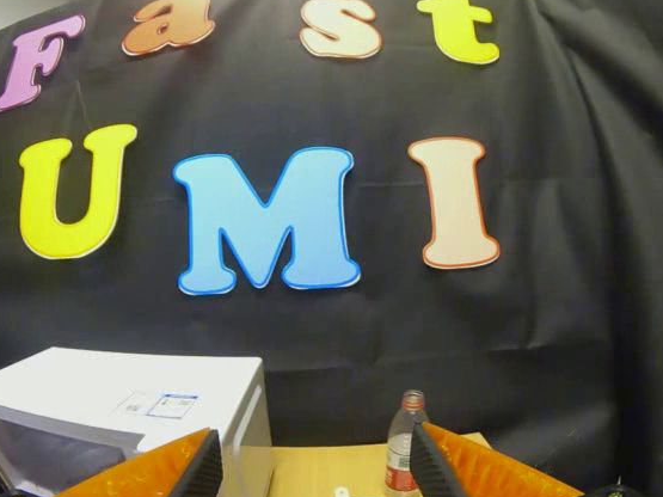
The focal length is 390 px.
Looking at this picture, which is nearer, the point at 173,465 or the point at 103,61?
the point at 173,465

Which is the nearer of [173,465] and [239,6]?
[173,465]

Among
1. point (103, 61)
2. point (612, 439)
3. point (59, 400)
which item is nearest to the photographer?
point (59, 400)

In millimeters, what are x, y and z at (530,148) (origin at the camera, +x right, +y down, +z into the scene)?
(442, -255, 740)

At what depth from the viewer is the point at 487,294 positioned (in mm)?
721

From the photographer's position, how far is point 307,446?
0.686 meters

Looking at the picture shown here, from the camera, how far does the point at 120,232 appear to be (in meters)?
0.680

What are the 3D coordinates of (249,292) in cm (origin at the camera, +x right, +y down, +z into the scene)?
(-15.5, 9.2, 70.2)

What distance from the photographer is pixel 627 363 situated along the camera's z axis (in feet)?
1.919

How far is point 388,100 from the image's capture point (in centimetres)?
74.5

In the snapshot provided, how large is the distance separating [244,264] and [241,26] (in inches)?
24.27

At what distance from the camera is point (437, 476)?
106 millimetres

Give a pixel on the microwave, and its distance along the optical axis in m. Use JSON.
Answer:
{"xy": [117, 402], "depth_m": 0.364}

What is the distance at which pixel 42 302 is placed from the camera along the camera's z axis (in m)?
0.648

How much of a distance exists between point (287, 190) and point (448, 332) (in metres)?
0.447

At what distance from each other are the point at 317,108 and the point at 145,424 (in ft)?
2.264

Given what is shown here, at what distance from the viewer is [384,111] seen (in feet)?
2.437

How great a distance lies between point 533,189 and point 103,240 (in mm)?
901
